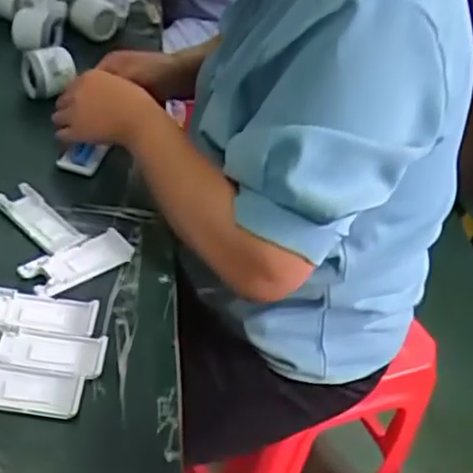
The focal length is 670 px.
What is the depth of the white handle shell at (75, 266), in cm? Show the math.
Edges: (34, 289), (134, 247)
True size ~ 9.8 cm
Size in pixels = sqrt((134 - 34)**2 + (289 - 247)**2) = 108 px
Distance = focal length * true size / size in pixels = 670 * 9.8 / 108 = 60.8 cm
